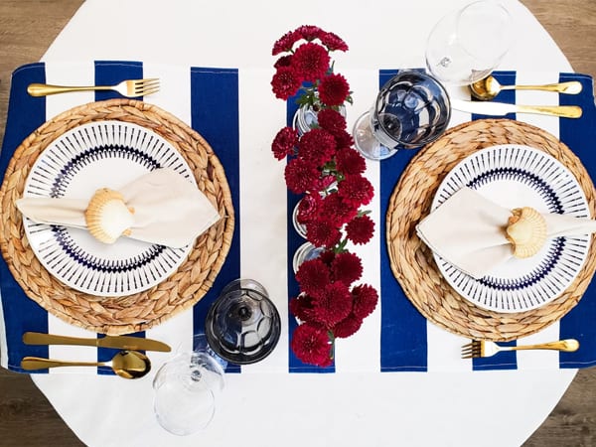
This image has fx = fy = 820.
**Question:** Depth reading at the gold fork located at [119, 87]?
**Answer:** Its depth is about 129 centimeters.

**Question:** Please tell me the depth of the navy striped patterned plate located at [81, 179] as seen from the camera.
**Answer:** The navy striped patterned plate located at [81, 179] sits about 125 centimeters away.

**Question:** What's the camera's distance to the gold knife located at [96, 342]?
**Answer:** It's roughly 129 centimeters from the lens.

